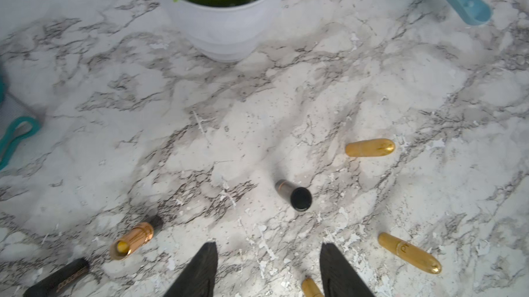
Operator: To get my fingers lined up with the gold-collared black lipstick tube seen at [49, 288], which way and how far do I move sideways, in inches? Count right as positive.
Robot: -7
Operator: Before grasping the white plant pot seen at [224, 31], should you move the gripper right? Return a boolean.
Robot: False
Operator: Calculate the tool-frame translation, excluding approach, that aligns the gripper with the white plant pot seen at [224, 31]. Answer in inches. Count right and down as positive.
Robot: -1, -4
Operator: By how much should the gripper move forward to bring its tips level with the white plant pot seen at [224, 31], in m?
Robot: 0.12
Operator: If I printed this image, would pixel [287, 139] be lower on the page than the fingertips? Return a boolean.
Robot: False
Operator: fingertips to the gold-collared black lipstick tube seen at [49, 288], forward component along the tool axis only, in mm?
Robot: 35
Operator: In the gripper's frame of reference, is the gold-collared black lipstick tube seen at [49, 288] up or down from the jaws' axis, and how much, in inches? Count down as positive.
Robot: 4
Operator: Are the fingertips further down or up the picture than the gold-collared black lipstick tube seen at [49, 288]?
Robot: Up
